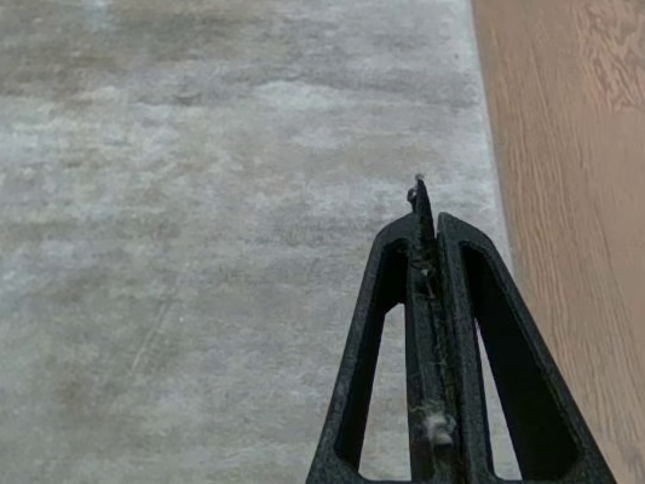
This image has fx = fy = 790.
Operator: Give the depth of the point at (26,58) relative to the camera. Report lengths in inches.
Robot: Approximately 55 in.
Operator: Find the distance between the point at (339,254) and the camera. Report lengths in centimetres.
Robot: 106 cm from the camera.
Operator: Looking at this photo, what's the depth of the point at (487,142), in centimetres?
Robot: Around 123 cm.
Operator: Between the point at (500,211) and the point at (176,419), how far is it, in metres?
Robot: Just about 0.53 m.
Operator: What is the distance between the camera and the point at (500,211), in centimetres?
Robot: That's 112 cm.
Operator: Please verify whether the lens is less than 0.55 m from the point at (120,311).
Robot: No
